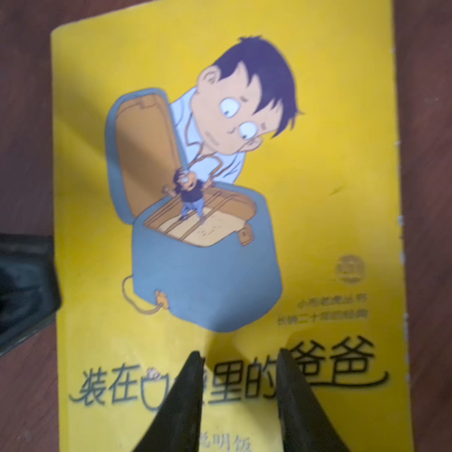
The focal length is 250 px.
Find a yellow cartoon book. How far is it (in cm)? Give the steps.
Pixel: (229, 223)
Edges: (55, 230), (400, 223)
Apparent span = sqrt((400 - 55)**2 + (230 - 223)**2) = 345 px
Real span ~ 15.5 cm
Distance from the camera = focal length * real span / apparent span = 250 * 15.5 / 345 = 11.2 cm
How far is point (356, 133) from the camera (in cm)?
9.4
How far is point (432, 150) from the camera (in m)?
0.09
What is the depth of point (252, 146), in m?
0.10
